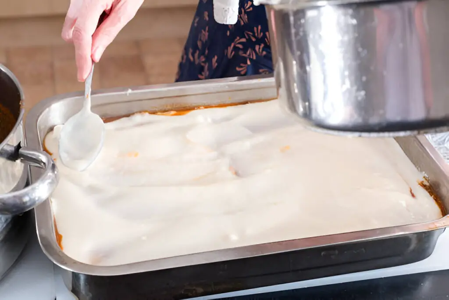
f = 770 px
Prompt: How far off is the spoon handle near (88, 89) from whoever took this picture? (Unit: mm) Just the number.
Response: 850

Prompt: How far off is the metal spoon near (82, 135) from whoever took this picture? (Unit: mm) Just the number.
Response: 861

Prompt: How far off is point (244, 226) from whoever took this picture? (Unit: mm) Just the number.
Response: 757

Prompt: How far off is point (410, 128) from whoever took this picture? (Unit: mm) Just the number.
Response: 556

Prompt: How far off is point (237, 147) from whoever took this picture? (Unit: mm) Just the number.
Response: 877

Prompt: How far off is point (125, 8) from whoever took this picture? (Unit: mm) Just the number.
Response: 806

